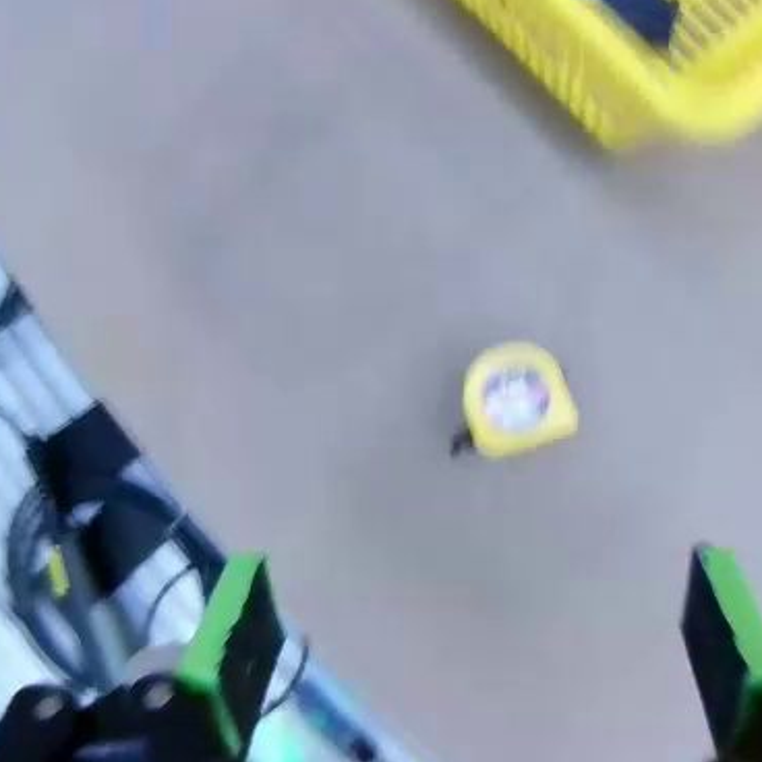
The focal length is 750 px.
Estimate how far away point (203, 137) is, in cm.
45.2
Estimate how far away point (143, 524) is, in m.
0.574
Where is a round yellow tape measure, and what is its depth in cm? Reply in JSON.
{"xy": [518, 402], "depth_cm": 42.2}
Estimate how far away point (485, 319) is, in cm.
44.6
